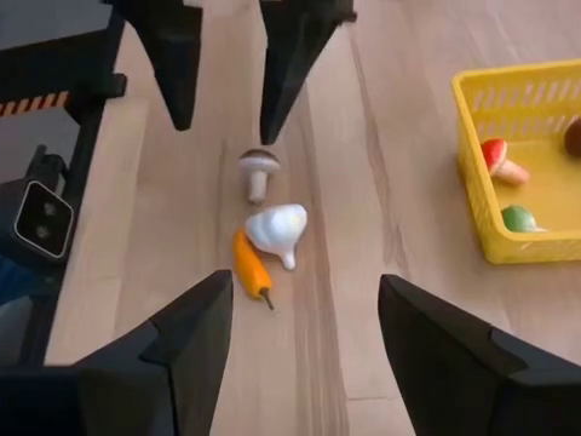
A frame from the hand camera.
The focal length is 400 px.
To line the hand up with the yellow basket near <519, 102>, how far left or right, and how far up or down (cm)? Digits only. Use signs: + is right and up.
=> [14.2, 4.0]
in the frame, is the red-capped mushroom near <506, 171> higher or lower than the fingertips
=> higher
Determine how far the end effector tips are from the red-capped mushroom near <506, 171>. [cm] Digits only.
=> 19.4
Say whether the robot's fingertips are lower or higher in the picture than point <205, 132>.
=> lower
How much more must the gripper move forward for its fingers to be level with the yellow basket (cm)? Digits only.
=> 15.7
